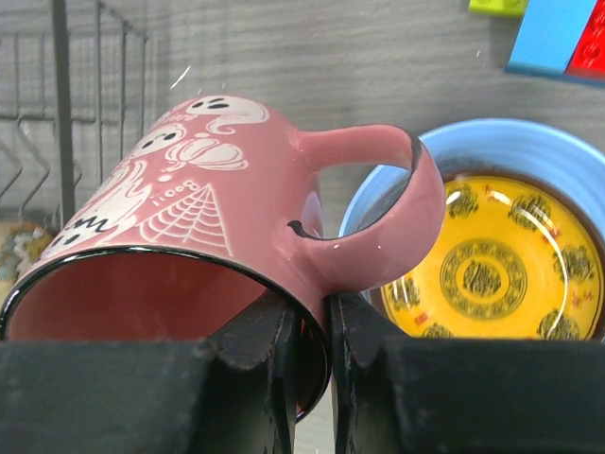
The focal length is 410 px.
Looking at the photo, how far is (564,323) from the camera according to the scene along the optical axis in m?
0.24

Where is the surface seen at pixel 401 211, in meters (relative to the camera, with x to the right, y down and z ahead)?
(0.025, -0.004, 0.101)

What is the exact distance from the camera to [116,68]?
37.1 centimetres

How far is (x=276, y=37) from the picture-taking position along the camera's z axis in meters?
0.32

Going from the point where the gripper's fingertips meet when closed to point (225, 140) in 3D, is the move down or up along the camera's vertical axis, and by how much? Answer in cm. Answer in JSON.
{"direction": "up", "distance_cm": 4.4}

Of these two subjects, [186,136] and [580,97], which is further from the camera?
[580,97]

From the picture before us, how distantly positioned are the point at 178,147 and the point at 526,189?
0.21 metres

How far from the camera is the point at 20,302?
0.340 ft

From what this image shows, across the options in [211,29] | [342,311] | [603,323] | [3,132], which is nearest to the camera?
[342,311]

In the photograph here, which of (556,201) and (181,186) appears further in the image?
(556,201)

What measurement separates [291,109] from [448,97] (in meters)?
0.12

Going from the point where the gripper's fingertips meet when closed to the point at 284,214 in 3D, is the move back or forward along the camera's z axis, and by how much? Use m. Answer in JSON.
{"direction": "back", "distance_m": 0.036}

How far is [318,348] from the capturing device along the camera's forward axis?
10.5 centimetres

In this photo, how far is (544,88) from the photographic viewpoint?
25.7 cm

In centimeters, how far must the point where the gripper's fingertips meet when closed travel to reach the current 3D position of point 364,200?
14.3

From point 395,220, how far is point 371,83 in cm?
22.3

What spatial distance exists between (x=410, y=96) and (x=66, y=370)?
0.29 m

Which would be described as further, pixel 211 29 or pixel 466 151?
pixel 211 29

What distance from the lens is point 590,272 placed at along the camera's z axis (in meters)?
0.23

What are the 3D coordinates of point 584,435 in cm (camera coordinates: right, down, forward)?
(2.0, 1.5, 2.8)

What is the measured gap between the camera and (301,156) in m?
0.14

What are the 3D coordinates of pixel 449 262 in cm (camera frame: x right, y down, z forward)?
(10.2, 2.4, 27.7)

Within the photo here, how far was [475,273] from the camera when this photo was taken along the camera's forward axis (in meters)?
0.27

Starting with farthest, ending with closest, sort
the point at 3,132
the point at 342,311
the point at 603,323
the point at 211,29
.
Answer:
the point at 3,132 > the point at 211,29 > the point at 603,323 > the point at 342,311

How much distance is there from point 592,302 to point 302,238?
21.5cm

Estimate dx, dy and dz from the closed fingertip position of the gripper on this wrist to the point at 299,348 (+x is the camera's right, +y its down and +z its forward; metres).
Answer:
(-0.005, 0.014, -0.044)

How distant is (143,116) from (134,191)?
290 mm
